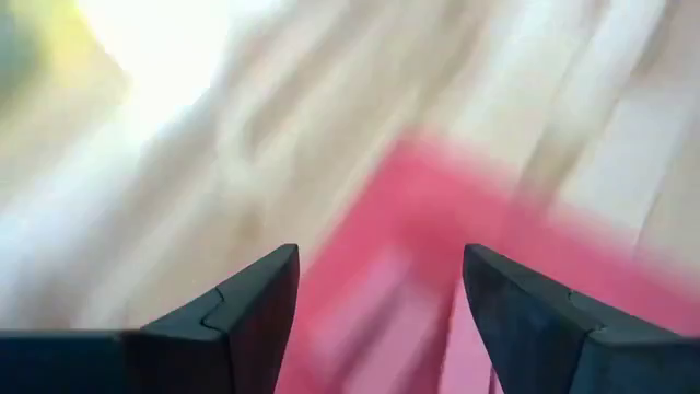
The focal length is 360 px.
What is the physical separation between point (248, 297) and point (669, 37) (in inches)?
13.57

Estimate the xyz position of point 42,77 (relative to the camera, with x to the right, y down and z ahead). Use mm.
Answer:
(-262, -104, 297)

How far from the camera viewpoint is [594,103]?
24.6 cm

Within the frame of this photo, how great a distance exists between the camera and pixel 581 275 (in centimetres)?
21.2

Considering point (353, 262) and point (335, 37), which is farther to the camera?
point (335, 37)

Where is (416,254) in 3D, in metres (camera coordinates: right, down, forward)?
(0.040, 0.034, 0.224)

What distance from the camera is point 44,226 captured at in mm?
253

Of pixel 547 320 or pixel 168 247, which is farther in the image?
pixel 168 247

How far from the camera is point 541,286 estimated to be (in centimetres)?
7.7

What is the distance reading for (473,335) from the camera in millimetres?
206

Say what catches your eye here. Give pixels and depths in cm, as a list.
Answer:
- red tray [514,229]: 22.4 cm

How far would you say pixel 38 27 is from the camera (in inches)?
12.37

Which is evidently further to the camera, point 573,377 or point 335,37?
point 335,37

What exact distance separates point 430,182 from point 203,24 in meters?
0.234

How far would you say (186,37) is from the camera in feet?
0.976

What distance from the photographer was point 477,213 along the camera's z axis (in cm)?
22.9

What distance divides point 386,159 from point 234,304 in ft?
0.630

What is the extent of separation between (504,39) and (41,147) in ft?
1.212
